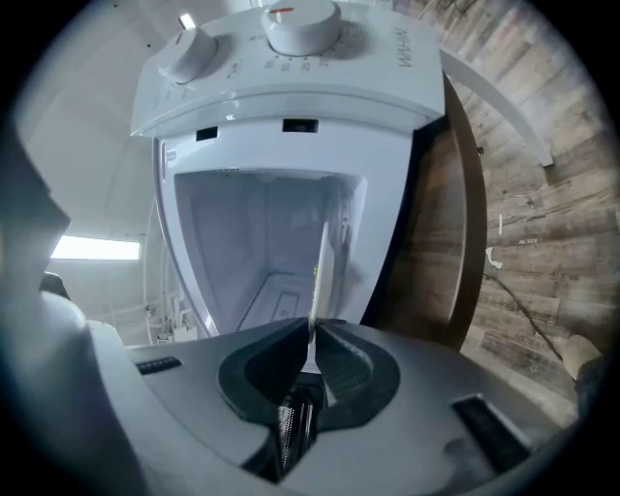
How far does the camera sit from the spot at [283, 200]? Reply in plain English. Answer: Along the camera's viewing axis, the spot at [283, 200] is 35.3 centimetres out.
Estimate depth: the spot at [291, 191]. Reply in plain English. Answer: In camera coordinates, the spot at [291, 191] has a depth of 34.3 centimetres.
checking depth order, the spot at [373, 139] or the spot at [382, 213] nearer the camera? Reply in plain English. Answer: For the spot at [373, 139] versus the spot at [382, 213], closer to the camera is the spot at [373, 139].
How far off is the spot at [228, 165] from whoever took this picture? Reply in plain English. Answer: The camera sees the spot at [228, 165] at a depth of 9.9 centimetres.
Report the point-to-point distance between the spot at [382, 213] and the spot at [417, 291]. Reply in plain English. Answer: From the spot at [382, 213] to the spot at [417, 291] it is 6.7 centimetres.
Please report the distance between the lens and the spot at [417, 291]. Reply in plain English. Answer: The spot at [417, 291] appears at a camera distance of 9.8 centimetres.
